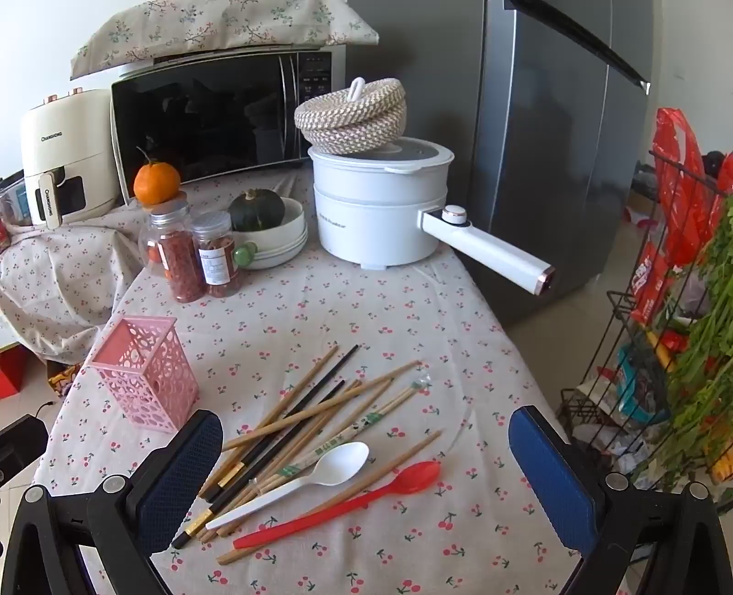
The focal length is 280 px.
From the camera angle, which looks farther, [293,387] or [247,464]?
[293,387]

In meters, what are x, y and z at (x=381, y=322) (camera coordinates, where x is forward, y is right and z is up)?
(0.455, 0.017, -0.020)

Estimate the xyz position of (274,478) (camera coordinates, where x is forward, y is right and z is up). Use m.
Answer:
(0.263, -0.082, -0.150)

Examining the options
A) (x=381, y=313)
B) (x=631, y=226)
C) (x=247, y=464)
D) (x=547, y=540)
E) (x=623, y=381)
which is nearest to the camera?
(x=547, y=540)

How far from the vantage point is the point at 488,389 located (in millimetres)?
362

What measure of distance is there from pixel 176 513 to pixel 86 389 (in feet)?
1.34

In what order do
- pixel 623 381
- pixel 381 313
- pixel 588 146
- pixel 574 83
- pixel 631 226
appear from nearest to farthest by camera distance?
pixel 623 381 < pixel 381 313 < pixel 574 83 < pixel 588 146 < pixel 631 226

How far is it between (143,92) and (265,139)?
28.4cm

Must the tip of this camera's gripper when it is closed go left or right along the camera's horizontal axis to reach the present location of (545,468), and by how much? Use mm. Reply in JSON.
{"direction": "right", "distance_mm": 50}

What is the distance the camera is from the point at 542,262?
15.16 inches

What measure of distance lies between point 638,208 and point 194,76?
2.79 meters

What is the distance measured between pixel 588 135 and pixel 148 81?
988 millimetres

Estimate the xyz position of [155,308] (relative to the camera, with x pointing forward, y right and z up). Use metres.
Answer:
(0.457, -0.333, -0.001)

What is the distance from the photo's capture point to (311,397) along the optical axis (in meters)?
0.35

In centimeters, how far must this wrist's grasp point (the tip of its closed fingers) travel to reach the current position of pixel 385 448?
20.2

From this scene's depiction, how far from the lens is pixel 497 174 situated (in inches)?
21.90

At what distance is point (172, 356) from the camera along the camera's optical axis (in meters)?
0.29

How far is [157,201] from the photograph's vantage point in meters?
0.46

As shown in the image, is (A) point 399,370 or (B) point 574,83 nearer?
(A) point 399,370

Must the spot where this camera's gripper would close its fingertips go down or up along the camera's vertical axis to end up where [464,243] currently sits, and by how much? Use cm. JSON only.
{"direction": "up", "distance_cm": 12.5}

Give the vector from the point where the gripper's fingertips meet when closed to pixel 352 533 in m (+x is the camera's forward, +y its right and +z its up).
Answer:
(0.105, -0.015, -0.150)

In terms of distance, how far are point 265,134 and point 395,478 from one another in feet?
2.16

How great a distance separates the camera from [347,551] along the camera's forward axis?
22.0 cm

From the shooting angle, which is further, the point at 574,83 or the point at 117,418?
the point at 574,83

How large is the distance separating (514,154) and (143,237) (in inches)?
27.38

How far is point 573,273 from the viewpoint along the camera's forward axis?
100.1cm

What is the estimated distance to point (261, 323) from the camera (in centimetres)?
44.5
